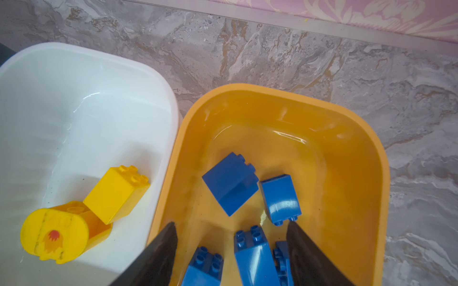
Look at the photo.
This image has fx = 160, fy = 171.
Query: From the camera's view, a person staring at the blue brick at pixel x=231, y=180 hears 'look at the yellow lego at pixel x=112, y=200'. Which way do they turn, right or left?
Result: Left.
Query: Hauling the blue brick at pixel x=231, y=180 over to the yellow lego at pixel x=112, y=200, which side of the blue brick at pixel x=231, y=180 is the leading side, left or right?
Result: Left.
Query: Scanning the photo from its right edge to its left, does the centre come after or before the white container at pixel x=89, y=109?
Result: Before.
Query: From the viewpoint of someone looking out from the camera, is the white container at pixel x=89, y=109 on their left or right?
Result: Left.
